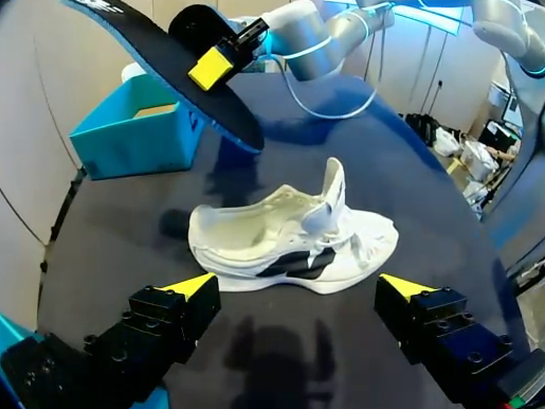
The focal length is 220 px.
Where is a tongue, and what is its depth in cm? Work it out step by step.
Position in the image: (319, 221)
Opposite edges: (315, 235), (343, 169)
Size in the image = √((343 - 315)² + (235 - 169)²) = 72 px
Physical size ≈ 7.3 cm
Depth = focal length × physical size / size in the image = 220 × 7.3 / 72 = 22.3 cm
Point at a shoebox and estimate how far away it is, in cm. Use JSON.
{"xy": [140, 131], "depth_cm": 33.8}
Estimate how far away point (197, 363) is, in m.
0.200
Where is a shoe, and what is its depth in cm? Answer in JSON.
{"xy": [303, 239], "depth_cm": 23.1}
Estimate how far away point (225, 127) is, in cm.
14.1
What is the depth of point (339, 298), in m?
0.287
